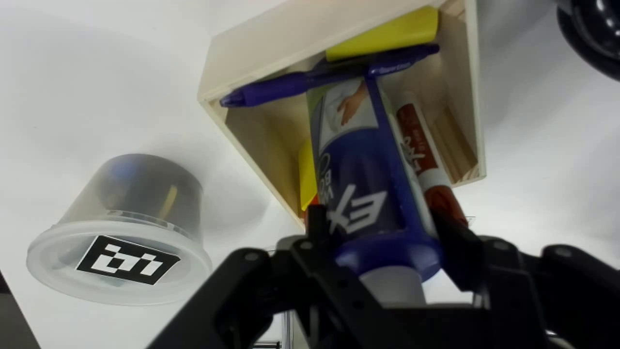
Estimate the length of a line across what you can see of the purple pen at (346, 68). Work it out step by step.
Real span ≈ 12.6 cm
Edges: (221, 99), (439, 46)
Span in the image = sqrt((439 - 221)^2 + (99 - 46)^2) = 224 px
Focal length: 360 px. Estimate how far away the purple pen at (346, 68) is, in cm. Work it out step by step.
Depth = focal length * real span / span in the image = 360 * 12.6 / 224 = 20.2 cm
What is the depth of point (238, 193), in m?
0.315
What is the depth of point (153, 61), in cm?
22.0
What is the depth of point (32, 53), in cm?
21.1
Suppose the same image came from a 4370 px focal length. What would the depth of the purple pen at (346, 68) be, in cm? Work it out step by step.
Depth = focal length * real span / span in the image = 4370 * 12.6 / 224 = 245.8 cm
